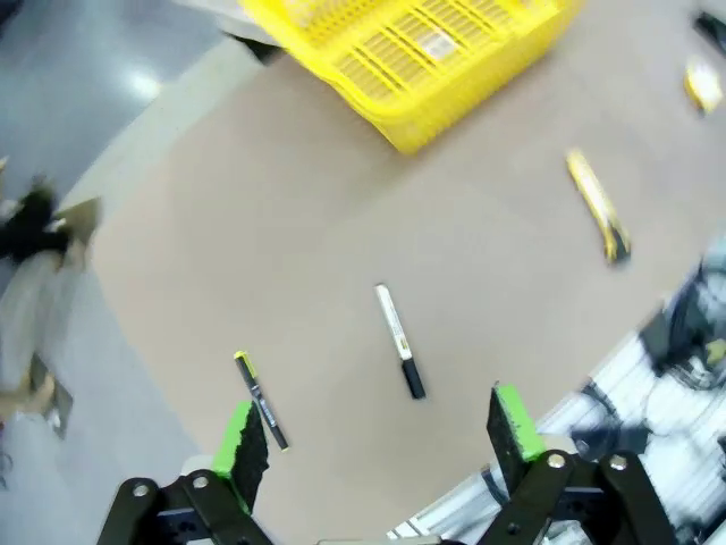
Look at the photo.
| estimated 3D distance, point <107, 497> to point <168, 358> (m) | 1.619 |
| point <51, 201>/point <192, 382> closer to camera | point <192, 382> |
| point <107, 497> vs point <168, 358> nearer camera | point <168, 358> |
